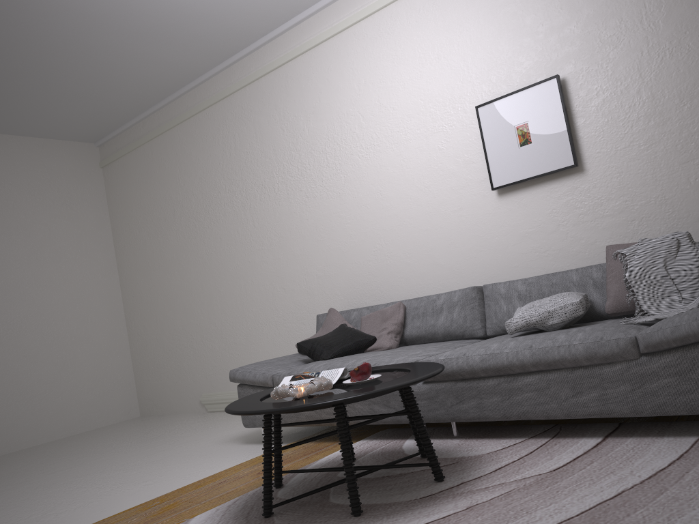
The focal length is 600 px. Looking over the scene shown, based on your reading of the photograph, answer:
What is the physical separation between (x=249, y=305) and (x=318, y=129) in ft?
5.82

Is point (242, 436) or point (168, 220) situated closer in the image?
point (242, 436)

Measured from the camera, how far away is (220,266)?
5.86 metres

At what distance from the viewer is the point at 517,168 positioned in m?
3.86

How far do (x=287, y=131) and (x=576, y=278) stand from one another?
9.42 feet

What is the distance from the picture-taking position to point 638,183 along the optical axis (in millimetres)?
3485

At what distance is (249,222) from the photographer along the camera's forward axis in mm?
5563

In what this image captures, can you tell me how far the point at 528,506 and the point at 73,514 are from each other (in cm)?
232

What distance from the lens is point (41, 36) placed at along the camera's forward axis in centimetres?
458

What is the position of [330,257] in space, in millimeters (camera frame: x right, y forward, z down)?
(-359, 4979, -42)

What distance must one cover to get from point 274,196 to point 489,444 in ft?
10.6

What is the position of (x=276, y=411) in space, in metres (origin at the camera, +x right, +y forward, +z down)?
(-0.35, 2.17, 0.53)

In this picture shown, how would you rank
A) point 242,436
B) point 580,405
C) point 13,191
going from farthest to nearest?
point 13,191
point 242,436
point 580,405

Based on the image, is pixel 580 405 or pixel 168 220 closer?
pixel 580 405

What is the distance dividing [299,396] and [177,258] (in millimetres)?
4342

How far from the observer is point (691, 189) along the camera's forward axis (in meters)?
3.32

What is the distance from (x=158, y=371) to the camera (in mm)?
6617

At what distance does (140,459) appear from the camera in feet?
13.8

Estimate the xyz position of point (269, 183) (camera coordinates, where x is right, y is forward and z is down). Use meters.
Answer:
(-0.93, 5.37, -0.71)

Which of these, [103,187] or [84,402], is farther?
[103,187]

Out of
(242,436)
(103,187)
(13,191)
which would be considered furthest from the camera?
(103,187)

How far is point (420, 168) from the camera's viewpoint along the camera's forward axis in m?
4.39

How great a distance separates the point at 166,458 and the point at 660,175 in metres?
3.57
